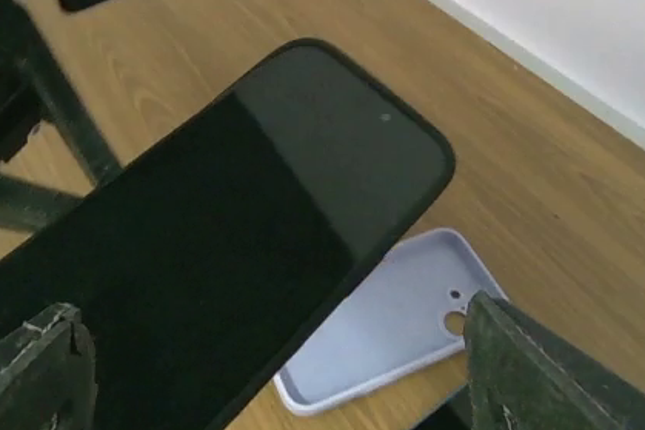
how far from the phone case @ (385, 333) are the gripper tips right now -> 11.6 in
